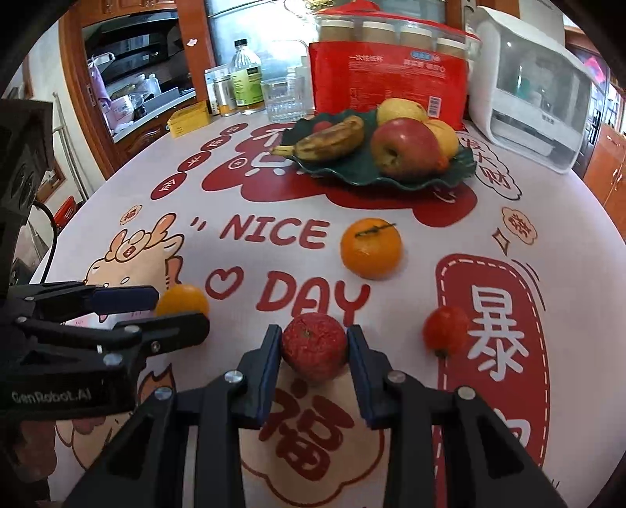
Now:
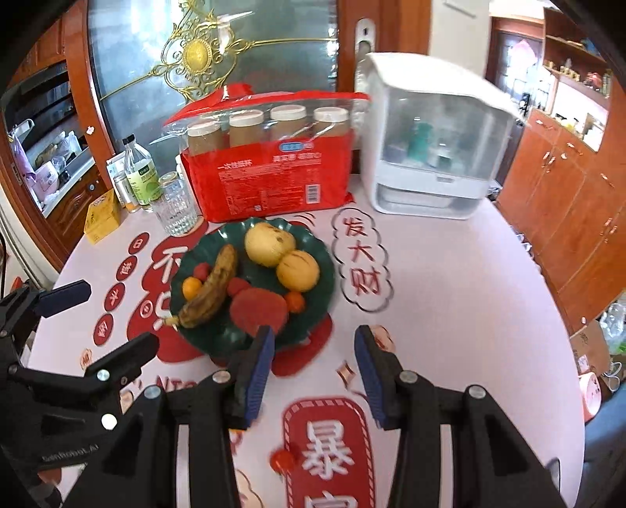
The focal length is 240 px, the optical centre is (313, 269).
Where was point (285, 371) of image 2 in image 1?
[430, 221]
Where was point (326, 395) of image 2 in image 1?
[485, 256]
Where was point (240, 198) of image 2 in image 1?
[364, 92]
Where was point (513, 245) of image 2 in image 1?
[600, 210]
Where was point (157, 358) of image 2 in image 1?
[243, 198]
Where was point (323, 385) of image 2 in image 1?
[479, 244]
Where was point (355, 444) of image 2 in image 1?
[527, 328]
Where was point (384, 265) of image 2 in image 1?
[507, 173]
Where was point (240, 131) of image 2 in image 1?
[373, 31]
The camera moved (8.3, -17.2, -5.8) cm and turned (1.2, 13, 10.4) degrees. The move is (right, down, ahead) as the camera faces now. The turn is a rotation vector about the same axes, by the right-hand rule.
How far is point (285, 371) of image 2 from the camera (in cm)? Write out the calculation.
Match in image 1: (430, 221)
Lens distortion: too large to triangulate
Depth by eye: about 26.3 cm
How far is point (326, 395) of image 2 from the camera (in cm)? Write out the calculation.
Match in image 1: (485, 256)
Lens distortion: too large to triangulate
Depth by eye: about 24.5 cm
